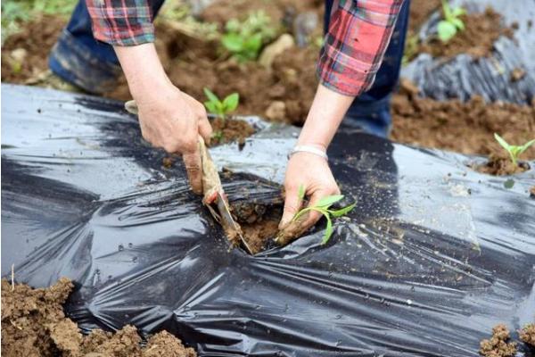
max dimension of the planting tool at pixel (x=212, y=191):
0.3 meters
